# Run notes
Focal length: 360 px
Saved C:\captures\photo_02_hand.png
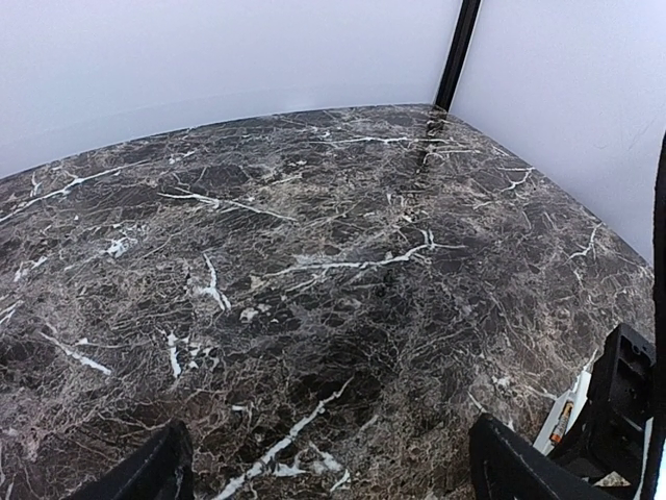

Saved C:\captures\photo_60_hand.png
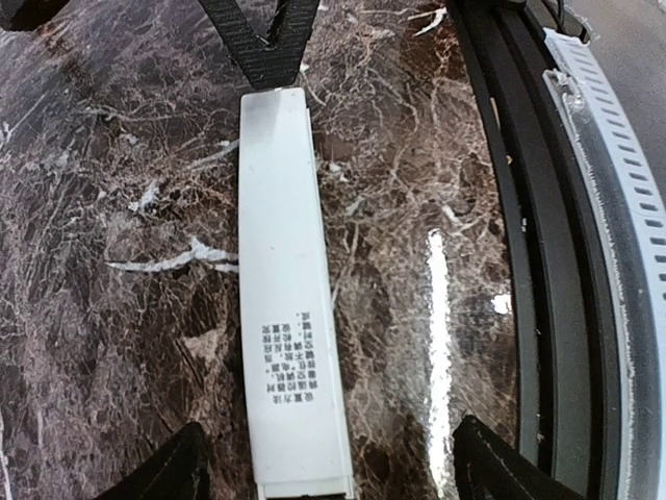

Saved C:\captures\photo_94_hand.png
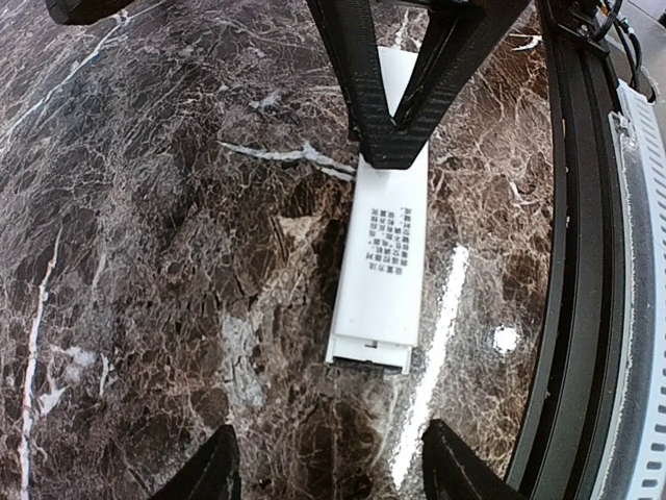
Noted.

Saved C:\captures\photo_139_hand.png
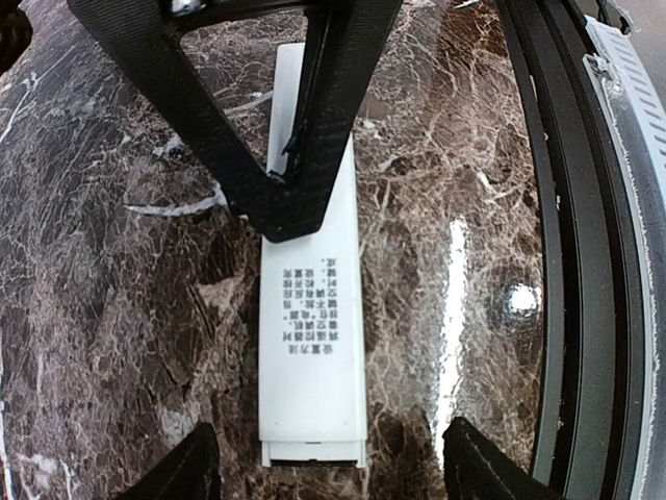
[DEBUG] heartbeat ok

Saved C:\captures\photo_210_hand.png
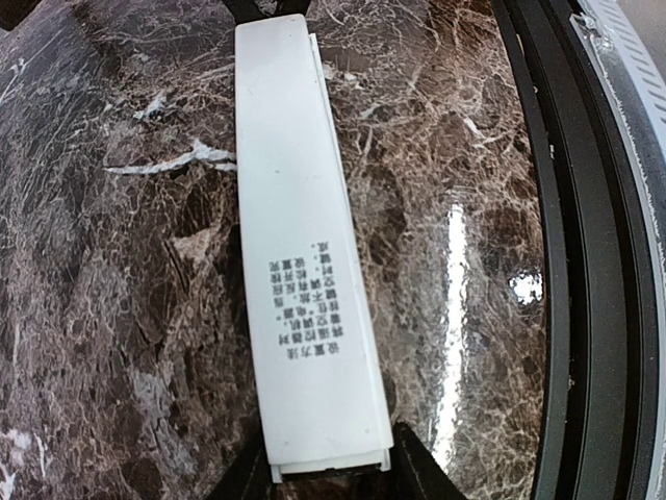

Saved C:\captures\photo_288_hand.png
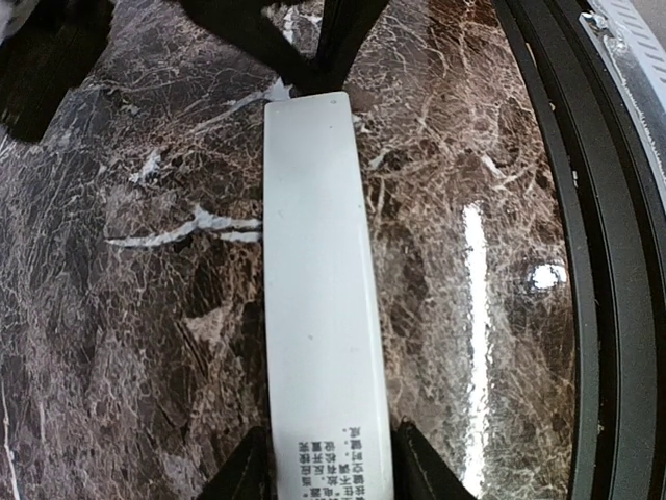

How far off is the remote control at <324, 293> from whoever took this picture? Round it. Around 9 cm.
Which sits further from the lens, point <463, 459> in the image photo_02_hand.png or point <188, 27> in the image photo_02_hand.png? Point <188, 27> in the image photo_02_hand.png is more distant.
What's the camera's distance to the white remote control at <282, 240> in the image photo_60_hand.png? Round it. 12 cm.
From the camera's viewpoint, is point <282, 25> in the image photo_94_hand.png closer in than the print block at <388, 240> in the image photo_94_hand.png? no
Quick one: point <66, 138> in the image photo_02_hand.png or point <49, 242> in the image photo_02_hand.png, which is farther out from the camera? My answer is point <66, 138> in the image photo_02_hand.png.
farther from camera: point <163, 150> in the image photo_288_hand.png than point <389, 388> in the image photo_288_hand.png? yes
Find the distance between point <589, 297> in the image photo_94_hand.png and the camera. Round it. Approximately 15 cm.
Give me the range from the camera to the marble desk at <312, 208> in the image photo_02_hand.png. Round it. 40 cm or so.
